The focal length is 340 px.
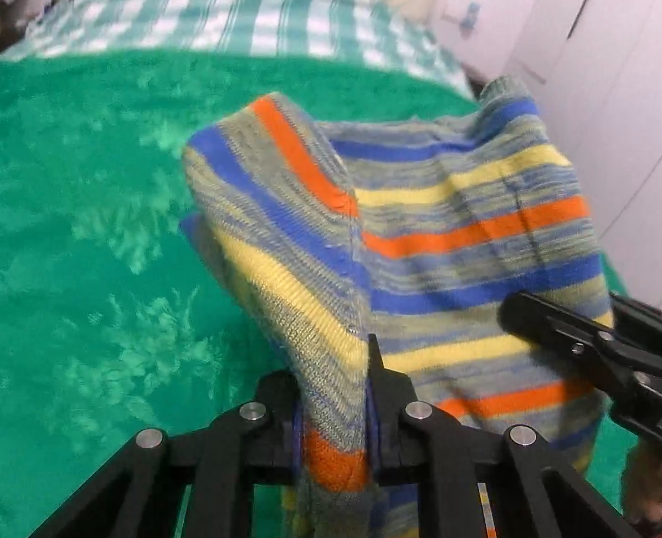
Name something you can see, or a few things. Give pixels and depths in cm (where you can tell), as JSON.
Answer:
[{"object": "small knit sweater", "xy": [476, 233], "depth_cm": 15.0}, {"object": "green plush blanket", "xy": [32, 222]}, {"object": "green checked cover", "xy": [237, 17], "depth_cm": 84.2}]

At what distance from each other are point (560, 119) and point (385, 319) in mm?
1591

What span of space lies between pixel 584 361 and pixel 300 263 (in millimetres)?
122

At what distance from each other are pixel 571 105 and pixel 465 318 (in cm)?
155.5

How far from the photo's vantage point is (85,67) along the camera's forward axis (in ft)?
1.707

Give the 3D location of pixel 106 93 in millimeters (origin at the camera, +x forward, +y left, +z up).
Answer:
(460, 416, 314)

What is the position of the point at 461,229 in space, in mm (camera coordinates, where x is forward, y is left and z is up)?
(154, -63, 19)

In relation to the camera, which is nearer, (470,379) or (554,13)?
(470,379)

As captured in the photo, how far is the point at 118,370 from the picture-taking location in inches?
8.70

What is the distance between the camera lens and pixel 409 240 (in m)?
0.163

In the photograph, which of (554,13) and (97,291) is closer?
(97,291)

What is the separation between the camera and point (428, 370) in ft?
0.448

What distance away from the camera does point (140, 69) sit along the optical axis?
0.547 metres

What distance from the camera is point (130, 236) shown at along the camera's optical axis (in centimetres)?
29.8

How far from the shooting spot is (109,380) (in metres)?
0.213

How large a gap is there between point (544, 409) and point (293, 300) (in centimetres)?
11.7

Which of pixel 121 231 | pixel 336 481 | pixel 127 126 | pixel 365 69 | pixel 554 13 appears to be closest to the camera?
pixel 336 481

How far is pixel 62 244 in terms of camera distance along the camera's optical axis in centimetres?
26.6
